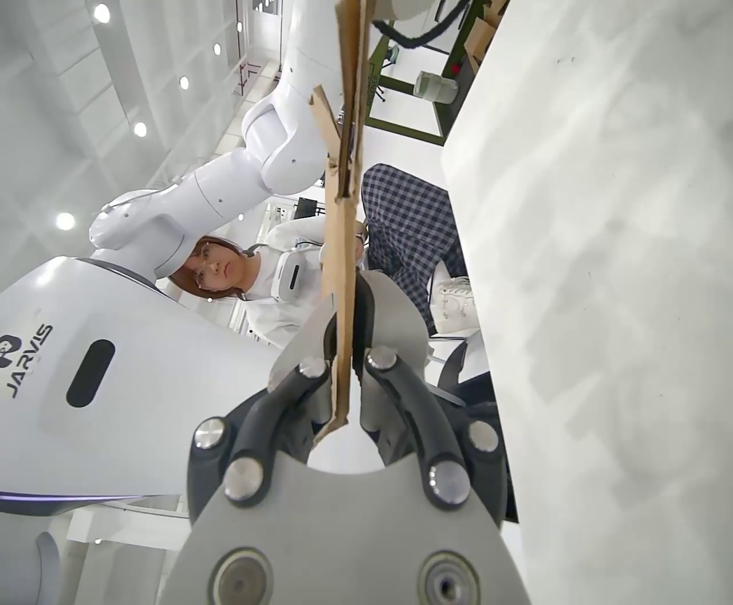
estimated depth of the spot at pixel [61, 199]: 301.7 centimeters.
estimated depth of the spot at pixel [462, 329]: 60.7 centimeters.
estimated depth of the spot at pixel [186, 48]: 402.9 centimeters.
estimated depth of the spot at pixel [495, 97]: 37.1 centimeters.
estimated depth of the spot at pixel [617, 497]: 17.3 centimeters.
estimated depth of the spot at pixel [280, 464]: 6.1 centimeters.
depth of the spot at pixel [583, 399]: 21.3 centimeters.
